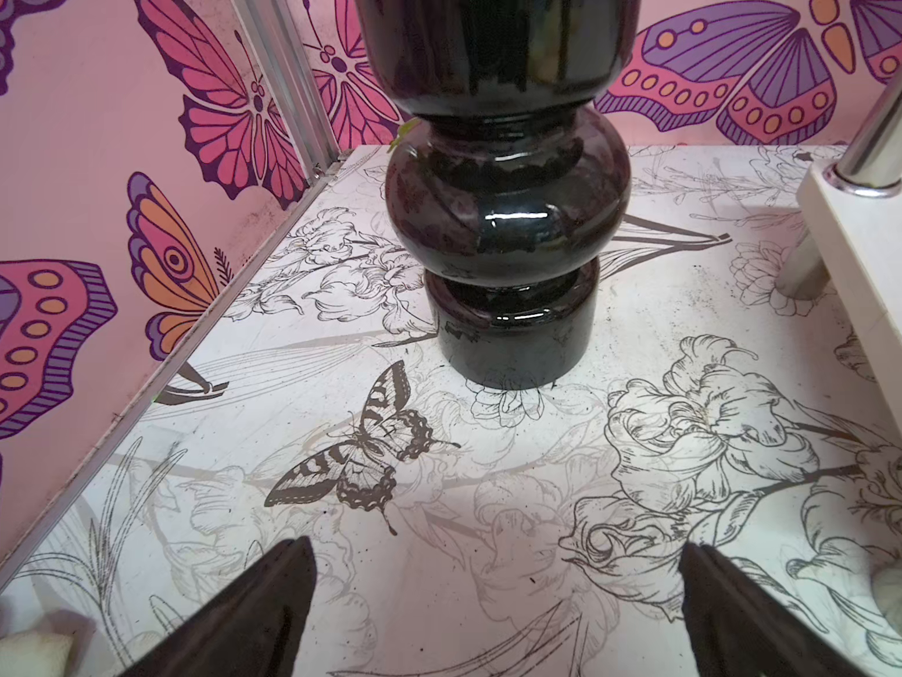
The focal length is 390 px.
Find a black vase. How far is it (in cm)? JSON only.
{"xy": [509, 173], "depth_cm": 13.2}
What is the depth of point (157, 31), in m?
0.291
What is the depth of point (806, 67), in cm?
32.9
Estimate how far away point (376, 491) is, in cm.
18.2
